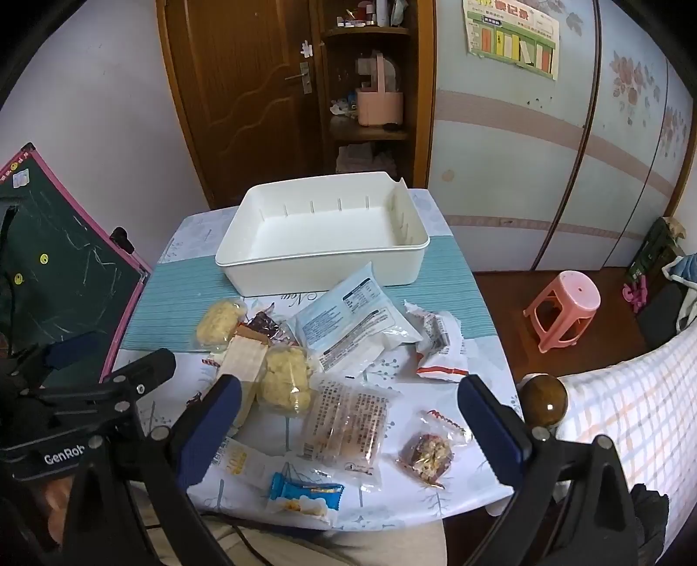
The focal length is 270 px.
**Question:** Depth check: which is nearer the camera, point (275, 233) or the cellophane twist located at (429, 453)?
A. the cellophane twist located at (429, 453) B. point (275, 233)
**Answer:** A

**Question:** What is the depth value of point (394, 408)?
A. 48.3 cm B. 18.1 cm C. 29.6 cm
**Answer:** C

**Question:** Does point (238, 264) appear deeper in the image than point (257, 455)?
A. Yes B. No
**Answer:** A

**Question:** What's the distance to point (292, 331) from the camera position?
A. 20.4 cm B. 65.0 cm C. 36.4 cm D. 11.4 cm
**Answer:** C

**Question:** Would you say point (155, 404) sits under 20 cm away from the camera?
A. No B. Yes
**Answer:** A

